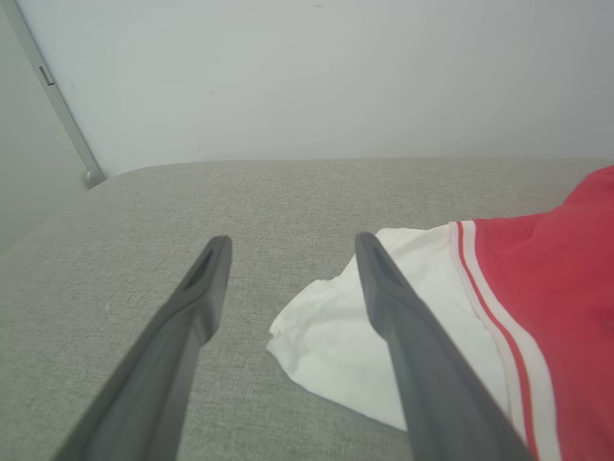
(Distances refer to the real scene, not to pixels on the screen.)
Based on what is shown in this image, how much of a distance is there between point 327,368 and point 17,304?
251 mm

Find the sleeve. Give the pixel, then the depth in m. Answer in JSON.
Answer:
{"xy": [335, 332], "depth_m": 0.187}

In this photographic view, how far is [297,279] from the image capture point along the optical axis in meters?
0.225

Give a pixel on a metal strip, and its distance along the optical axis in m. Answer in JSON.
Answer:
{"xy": [56, 103], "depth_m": 0.633}

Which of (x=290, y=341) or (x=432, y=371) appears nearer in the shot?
(x=432, y=371)

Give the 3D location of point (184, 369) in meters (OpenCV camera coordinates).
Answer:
(-0.028, 0.031, 0.071)

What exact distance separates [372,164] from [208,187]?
0.201 metres

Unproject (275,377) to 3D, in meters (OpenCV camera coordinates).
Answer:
(-0.017, 0.080, 0.172)

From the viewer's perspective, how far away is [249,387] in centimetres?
16.9

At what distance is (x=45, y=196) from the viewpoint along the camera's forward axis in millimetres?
632

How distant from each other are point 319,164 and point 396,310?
1.117 ft

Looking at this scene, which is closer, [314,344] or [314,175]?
[314,344]

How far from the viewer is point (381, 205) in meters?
0.291

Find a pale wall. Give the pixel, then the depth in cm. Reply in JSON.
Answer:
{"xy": [348, 77], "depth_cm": 52.0}

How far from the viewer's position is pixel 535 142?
20.66 inches

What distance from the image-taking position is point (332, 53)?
50.3 cm

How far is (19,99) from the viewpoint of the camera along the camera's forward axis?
0.561 m

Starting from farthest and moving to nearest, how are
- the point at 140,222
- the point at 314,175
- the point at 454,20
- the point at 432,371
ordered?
the point at 454,20 > the point at 314,175 > the point at 140,222 > the point at 432,371

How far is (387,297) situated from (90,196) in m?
0.438

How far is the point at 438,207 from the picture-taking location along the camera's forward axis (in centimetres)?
27.7
